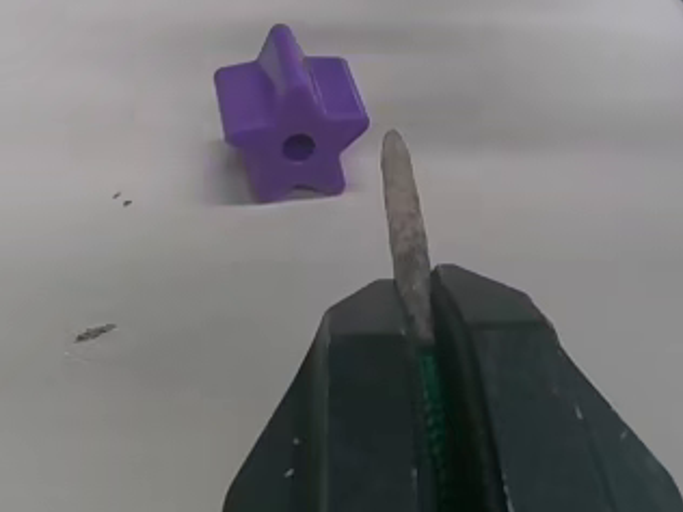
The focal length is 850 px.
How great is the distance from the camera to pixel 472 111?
231 millimetres

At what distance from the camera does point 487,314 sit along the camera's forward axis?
81 mm

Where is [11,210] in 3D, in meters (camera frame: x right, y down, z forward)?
(-0.077, -0.011, 0.198)

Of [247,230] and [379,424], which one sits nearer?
[379,424]

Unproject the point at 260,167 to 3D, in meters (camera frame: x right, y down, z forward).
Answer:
(-0.019, -0.020, 0.195)

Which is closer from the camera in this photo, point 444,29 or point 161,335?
point 161,335

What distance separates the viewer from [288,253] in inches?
7.38

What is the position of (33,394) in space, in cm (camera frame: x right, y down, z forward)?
(-5.6, 2.5, 15.6)

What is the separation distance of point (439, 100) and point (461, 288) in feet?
0.511

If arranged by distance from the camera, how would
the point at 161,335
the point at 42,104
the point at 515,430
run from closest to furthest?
the point at 515,430
the point at 161,335
the point at 42,104

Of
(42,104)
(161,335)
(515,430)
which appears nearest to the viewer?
(515,430)

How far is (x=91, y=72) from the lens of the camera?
0.247 m

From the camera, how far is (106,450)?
0.480 feet

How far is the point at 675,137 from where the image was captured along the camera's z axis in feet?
0.733

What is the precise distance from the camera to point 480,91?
0.784 feet

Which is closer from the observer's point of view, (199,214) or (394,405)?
(394,405)

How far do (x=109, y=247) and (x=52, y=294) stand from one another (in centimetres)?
1.8

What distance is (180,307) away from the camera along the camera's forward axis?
6.83 inches

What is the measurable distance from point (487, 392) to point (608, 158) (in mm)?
158

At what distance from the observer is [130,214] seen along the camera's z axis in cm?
19.7

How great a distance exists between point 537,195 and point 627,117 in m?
0.047
